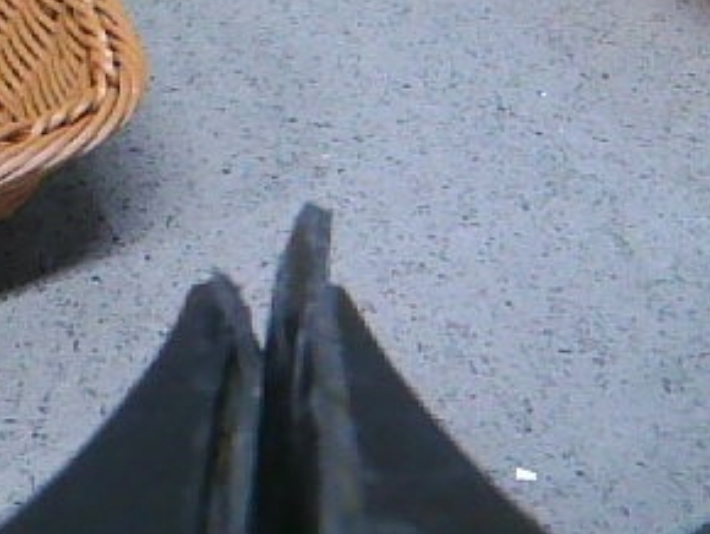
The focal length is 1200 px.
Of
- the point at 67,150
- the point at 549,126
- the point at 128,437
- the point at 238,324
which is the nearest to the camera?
the point at 128,437

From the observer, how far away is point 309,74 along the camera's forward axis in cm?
42.7

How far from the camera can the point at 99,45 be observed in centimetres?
32.6

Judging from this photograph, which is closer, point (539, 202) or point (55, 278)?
point (55, 278)

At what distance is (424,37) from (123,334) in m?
0.170

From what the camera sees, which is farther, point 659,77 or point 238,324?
point 659,77

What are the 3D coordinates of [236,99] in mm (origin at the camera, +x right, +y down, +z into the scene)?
(-41, -58, 415)

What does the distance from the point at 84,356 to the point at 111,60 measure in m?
0.084

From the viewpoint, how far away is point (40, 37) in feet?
1.170

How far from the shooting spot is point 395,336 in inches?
14.02

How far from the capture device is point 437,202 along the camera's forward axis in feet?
1.286

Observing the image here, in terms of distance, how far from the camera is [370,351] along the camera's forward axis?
0.103 m

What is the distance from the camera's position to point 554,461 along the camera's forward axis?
0.336 metres

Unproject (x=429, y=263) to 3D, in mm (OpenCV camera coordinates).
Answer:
(23, -1, 375)

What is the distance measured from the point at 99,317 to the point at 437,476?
278mm

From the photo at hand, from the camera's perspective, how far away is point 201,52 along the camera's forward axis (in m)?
0.429

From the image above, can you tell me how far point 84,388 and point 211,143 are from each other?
4.00 inches

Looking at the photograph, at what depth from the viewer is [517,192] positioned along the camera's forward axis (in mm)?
397

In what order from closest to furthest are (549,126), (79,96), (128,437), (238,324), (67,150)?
(128,437) < (238,324) < (67,150) < (79,96) < (549,126)

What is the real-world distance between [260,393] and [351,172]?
0.950ft

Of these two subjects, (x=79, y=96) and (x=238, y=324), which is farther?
(x=79, y=96)

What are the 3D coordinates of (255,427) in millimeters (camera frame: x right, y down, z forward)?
(-8, 13, 105)
